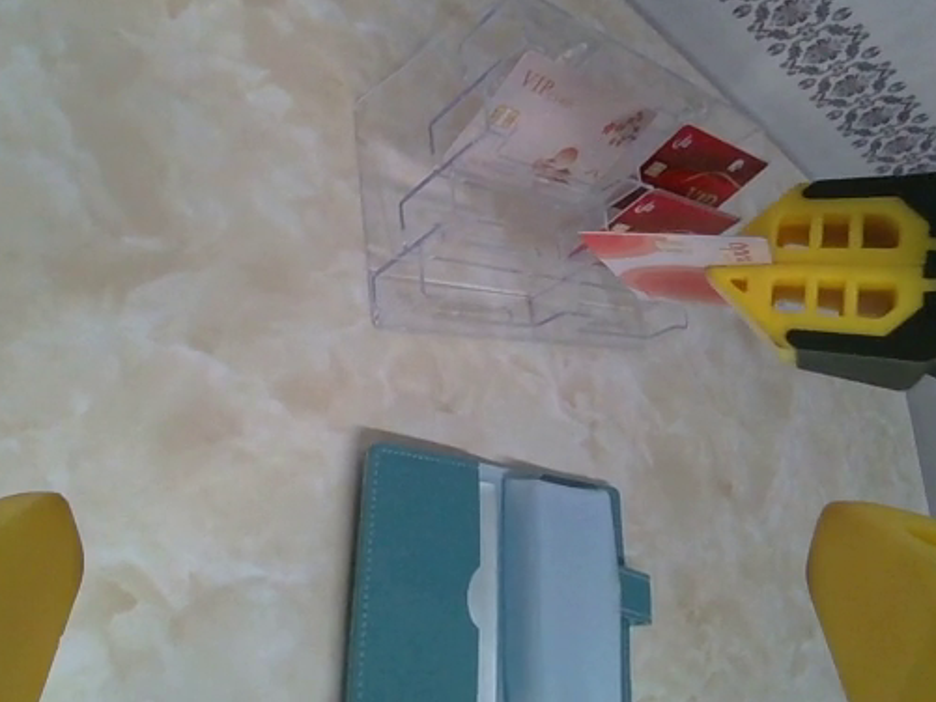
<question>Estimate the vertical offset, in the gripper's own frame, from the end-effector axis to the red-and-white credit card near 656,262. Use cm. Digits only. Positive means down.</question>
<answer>3.1</answer>
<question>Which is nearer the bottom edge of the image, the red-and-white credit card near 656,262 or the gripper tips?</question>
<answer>the gripper tips</answer>
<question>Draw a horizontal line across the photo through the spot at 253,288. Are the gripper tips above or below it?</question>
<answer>below</answer>
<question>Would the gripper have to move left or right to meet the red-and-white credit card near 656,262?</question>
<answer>right</answer>
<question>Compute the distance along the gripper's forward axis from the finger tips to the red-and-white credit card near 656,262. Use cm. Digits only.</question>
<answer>14.7</answer>
